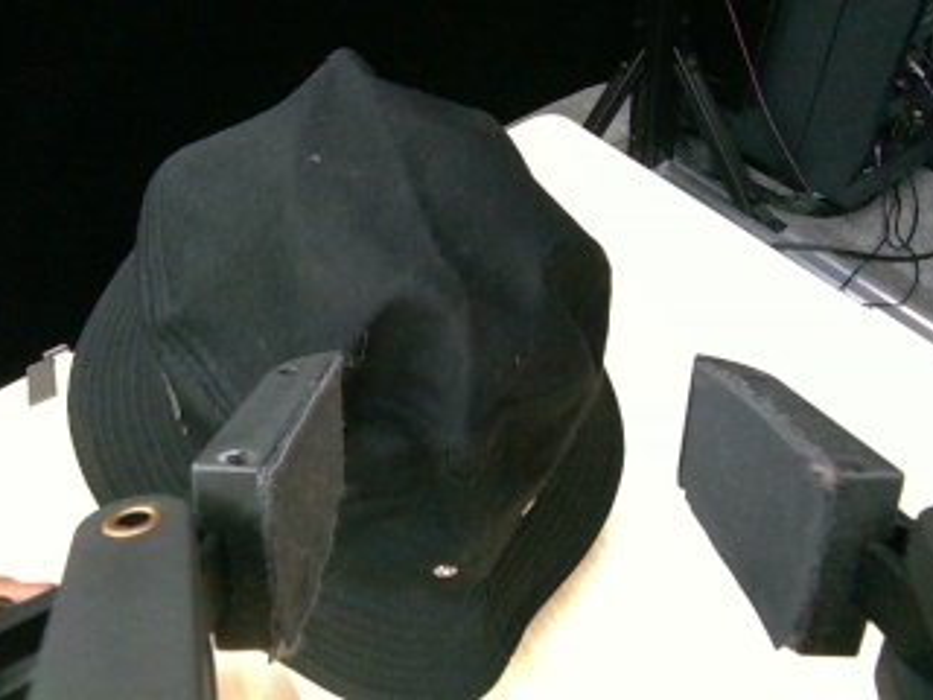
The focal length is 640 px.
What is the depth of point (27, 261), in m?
1.063
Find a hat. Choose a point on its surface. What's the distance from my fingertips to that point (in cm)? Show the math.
Where the fingertips would meet: pixel (500, 398), depth ≈ 11.2 cm
Hat: pixel (354, 231), depth ≈ 17.6 cm
Forward = object depth - fingertip depth = 17.6 - 11.2 = 6.4 cm
Right of the fingertips ≈ -3.5 cm
Down from the fingertips ≈ -4.2 cm
Total distance = sqrt(forward^2 + right^2 + down^2) = sqrt(6.4^2 + (-3.5)^2 + (-4.2)^2) = 8.4 cm
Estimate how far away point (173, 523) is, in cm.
6.6
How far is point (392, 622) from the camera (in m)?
0.249
